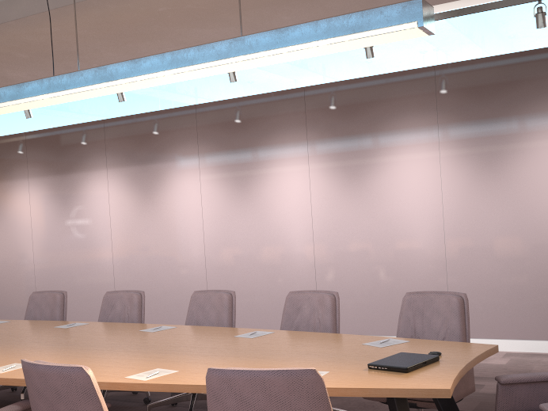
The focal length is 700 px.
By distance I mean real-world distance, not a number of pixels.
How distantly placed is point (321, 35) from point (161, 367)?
196cm

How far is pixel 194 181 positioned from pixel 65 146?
7.63 ft

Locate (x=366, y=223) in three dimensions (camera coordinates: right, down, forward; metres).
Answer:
(1.04, 0.21, 7.93)

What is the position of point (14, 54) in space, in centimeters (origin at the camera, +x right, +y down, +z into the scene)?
(-227, -132, 619)

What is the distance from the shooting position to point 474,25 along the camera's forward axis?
7.65 m

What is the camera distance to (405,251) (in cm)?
772

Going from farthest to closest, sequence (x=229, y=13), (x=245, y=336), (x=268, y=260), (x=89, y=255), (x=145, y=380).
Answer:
(x=89, y=255), (x=268, y=260), (x=229, y=13), (x=245, y=336), (x=145, y=380)

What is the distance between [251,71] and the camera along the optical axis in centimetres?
902

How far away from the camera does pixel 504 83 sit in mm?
7192

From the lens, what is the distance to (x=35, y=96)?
468 cm

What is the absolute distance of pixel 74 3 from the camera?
4.62m

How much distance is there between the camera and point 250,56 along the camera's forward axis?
12.7ft

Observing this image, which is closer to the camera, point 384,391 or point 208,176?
point 384,391

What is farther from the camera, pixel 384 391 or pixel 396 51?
pixel 396 51

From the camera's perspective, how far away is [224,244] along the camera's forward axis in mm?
8855

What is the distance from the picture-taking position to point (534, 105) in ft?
23.1

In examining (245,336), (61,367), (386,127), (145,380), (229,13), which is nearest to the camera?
(61,367)

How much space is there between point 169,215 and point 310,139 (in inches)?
88.9

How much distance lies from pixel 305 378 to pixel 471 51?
5913mm

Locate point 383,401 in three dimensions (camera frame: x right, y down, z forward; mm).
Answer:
(695, 1240, 4414)

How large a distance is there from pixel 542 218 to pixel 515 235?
307 mm

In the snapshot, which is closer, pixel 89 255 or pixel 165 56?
pixel 165 56

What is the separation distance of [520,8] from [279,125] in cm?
294
